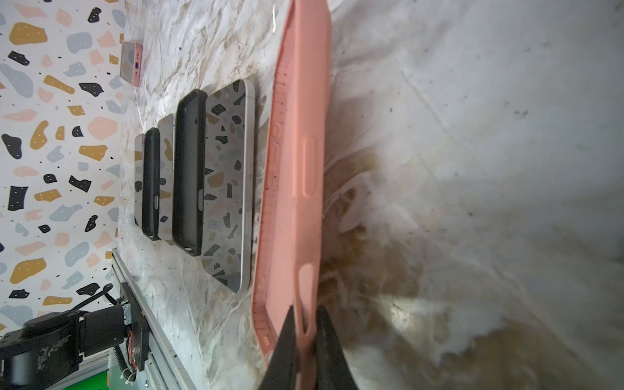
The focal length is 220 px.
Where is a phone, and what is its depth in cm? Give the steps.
Location: (230, 104)
Opposite edges: (225, 284), (230, 84)
Size in the image = √((230 - 225)² + (284 - 84)²) = 200 px
Physical size ≈ 14.6 cm
Distance = focal length · physical size / size in the image = 220 · 14.6 / 200 = 16.1 cm
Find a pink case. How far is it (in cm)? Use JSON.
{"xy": [302, 111], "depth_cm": 6.8}
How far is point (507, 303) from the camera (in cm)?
6.8
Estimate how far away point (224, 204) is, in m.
0.173
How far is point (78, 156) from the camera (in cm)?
56.2
